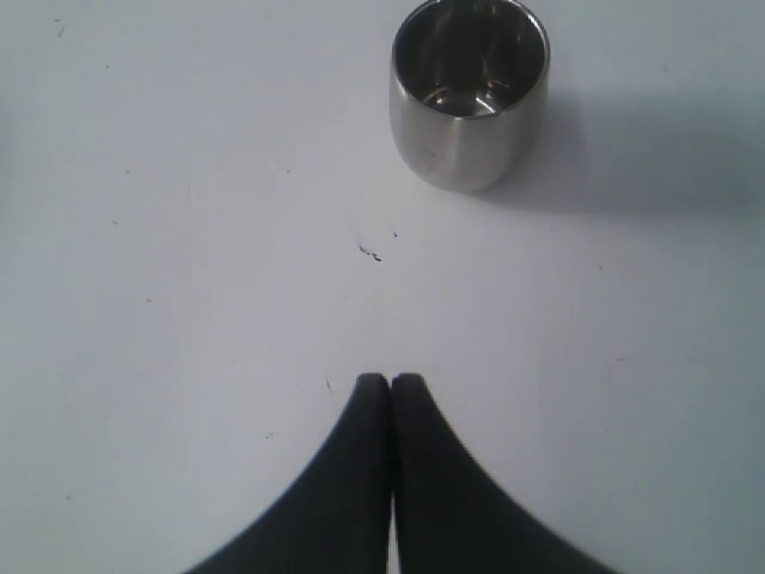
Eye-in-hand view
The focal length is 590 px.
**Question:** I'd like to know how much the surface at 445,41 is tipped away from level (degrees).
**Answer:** 86

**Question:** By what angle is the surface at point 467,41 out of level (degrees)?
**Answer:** 85

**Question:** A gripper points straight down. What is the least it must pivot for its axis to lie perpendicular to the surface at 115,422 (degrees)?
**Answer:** 0

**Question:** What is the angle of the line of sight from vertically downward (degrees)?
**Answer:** 21

